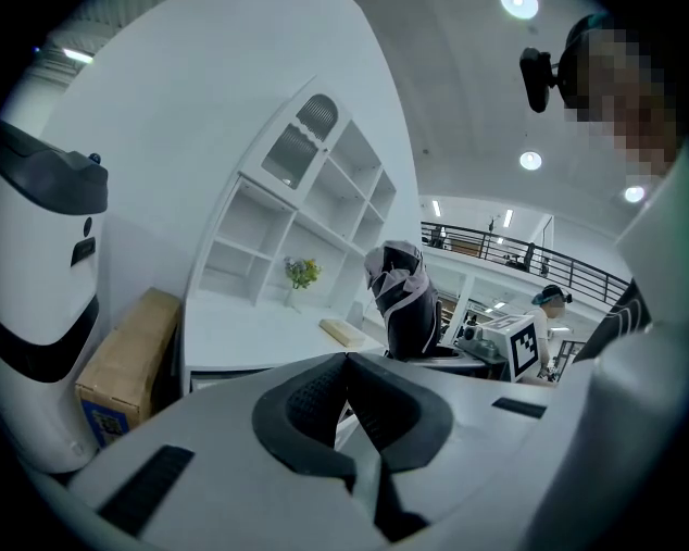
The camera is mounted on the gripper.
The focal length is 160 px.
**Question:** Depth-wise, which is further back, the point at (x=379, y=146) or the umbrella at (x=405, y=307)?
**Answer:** the point at (x=379, y=146)

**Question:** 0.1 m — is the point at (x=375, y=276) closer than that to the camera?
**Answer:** nope

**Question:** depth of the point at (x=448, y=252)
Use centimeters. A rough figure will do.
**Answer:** ~459 cm

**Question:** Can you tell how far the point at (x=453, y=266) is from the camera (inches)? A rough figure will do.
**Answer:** ~175 in

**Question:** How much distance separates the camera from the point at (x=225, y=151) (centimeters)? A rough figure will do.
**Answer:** ~59 cm

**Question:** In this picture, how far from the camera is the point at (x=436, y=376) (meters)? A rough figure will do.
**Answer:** ~0.06 m

